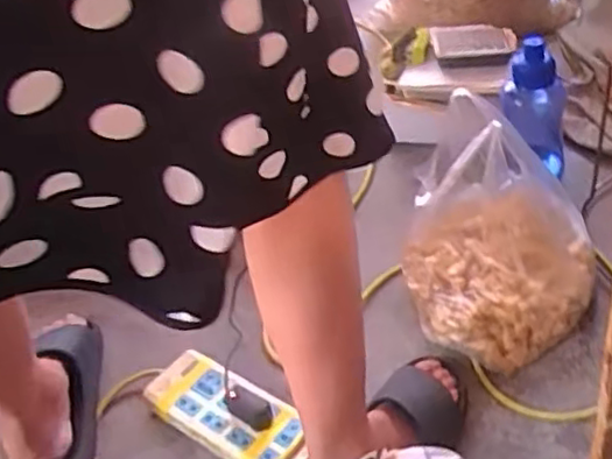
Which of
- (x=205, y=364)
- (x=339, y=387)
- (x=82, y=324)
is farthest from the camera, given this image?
(x=82, y=324)

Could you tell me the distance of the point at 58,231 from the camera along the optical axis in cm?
48.7

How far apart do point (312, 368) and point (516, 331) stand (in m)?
0.330

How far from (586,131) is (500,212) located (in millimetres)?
368

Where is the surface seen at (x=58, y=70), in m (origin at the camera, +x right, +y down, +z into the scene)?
(-0.122, -0.084, 0.399)

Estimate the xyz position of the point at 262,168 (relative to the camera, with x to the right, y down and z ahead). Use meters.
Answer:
(-0.029, -0.049, 0.574)

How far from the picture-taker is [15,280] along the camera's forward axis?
0.499 meters

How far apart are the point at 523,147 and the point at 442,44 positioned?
45.6 centimetres

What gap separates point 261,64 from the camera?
49.6cm

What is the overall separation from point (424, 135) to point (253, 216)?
0.697 m

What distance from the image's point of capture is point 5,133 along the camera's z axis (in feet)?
1.328

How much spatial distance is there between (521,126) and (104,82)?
34.56 inches

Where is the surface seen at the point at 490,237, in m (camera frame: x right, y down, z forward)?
(0.263, 0.012, 0.986)

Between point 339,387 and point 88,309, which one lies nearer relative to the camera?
point 339,387

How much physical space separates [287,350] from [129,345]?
483 millimetres

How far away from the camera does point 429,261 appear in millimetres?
971

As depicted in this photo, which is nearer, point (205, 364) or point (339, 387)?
point (339, 387)

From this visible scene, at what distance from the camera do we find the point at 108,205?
48.6 centimetres

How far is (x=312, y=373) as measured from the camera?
67.6 cm

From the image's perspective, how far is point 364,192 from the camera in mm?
1311

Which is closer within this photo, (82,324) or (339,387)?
(339,387)

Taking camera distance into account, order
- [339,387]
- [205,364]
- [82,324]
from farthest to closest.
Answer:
[82,324] > [205,364] > [339,387]

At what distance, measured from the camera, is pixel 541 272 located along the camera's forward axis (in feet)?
3.032
